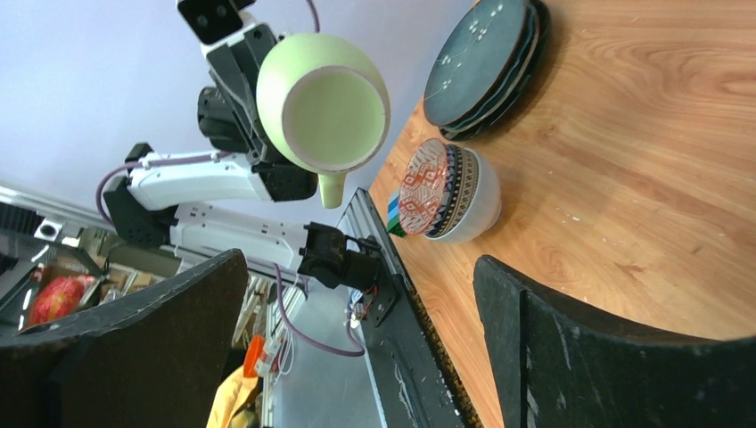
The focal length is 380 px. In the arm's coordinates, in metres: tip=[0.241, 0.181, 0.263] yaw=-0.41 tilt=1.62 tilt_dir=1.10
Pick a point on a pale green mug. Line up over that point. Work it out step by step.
Pale green mug: at (324, 111)
Going straight down, the gripper lands at: (688, 387)
Gap right in the picture ≈ 0.004 m
Gap up in the picture ≈ 0.078 m
Picture right, in the arm's axes = (cos(yaw), sin(yaw)) = (cos(-0.41), sin(-0.41)) = (0.917, -0.399)
Picture up, in the arm's axes = (-sin(yaw), cos(yaw)) = (0.399, 0.917)
Move = gap right · picture right + gap up · picture up = 0.004 · (0.917, -0.399) + 0.078 · (0.399, 0.917) = (0.035, 0.070) m
New position = tip + move = (0.241, 0.181) + (0.035, 0.070) = (0.276, 0.251) m
Distance to move = √(0.035² + 0.070²) = 0.078 m
Already lined up (within 0.02 m)? 0.078 ≥ 0.02, so no
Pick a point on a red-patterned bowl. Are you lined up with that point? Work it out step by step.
Red-patterned bowl: at (421, 191)
Going straight down, the gripper lands at: (688, 387)
Gap right in the picture ≈ -0.151 m
Gap up in the picture ≈ 0.282 m
Picture right, in the arm's axes = (cos(yaw), sin(yaw)) = (cos(-0.41), sin(-0.41)) = (0.917, -0.399)
Picture up, in the arm's axes = (-sin(yaw), cos(yaw)) = (0.399, 0.917)
Move = gap right · picture right + gap up · picture up = -0.151 · (0.917, -0.399) + 0.282 · (0.399, 0.917) = (-0.026, 0.319) m
New position = tip + move = (0.241, 0.181) + (-0.026, 0.319) = (0.215, 0.500) m
Distance to move = √((-0.026)² + 0.319²) = 0.320 m
Lined up (within 0.02 m)? 0.320 ≥ 0.02, so no
